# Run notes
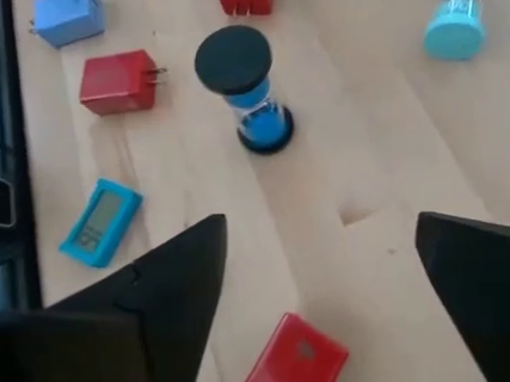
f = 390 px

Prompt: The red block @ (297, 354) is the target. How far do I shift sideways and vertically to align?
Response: The lateral and vertical move bringing the gripper in line with the red block @ (297, 354) is 0.6 centimetres to the left and 12.9 centimetres down.

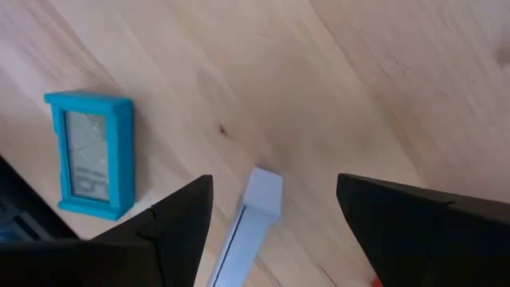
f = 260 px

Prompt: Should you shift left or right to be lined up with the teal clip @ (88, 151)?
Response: The teal clip @ (88, 151) is positioned to the gripper's left.

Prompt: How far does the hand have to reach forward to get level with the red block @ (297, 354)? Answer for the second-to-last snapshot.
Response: Looking down the gripper's axis, the fingertips are behind the red block @ (297, 354) by 8.0 centimetres.

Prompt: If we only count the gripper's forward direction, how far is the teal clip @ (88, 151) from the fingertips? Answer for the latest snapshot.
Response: In the gripper's forward direction, the gap from the tips to the teal clip @ (88, 151) measures 2.3 centimetres.

